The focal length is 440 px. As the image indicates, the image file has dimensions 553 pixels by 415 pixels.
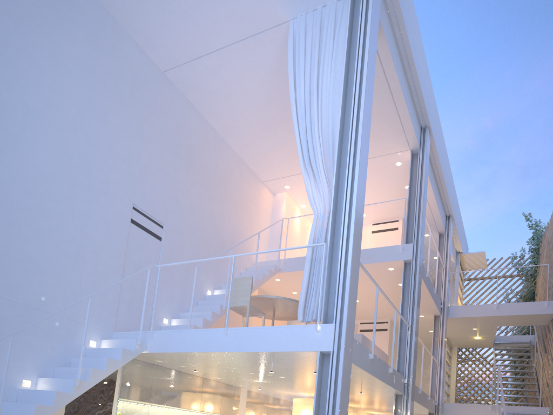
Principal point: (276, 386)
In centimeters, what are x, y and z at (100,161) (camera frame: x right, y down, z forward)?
(-131, -167, 330)

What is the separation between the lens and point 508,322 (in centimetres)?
601

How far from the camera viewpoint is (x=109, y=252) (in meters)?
3.40

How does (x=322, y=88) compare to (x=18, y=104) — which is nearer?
(x=18, y=104)

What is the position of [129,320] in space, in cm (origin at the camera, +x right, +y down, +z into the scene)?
(-119, -53, 360)

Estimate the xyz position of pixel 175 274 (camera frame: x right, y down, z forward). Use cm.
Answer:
(-92, -102, 405)

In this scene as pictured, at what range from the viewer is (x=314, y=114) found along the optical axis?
3.03 meters

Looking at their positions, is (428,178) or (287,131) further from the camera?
(428,178)

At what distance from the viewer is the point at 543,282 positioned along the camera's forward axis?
6.54m

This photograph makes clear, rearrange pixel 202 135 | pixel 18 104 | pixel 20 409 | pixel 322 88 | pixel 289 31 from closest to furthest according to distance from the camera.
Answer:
pixel 20 409 → pixel 18 104 → pixel 322 88 → pixel 289 31 → pixel 202 135

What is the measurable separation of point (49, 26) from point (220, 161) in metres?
1.91

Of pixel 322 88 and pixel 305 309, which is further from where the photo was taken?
pixel 322 88

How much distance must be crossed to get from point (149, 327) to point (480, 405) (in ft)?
13.9

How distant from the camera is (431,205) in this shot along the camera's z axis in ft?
18.0

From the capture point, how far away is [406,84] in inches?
155

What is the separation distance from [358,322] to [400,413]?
2.66 m

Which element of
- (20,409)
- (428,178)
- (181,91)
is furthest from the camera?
(428,178)

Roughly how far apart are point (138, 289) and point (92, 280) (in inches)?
17.9

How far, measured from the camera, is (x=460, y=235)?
22.3ft

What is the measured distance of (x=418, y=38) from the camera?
3.85 metres

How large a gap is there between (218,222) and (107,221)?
1473 millimetres

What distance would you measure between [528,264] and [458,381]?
2.23 m

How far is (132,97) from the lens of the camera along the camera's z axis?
11.6 ft
